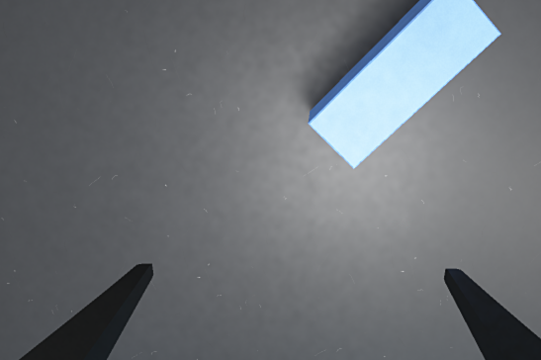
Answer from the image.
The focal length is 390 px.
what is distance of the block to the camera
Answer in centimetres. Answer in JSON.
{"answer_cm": 22.1}
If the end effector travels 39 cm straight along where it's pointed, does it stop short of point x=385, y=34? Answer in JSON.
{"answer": false}
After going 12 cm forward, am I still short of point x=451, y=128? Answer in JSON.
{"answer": true}
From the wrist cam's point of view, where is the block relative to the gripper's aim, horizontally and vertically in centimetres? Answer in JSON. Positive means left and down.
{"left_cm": -5.8, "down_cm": -4.7}
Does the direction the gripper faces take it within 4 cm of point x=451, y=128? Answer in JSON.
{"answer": false}
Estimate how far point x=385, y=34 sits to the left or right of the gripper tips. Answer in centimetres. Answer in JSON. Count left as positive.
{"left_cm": -5.7}
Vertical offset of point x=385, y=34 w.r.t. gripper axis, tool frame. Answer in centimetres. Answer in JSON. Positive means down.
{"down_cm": -6.7}
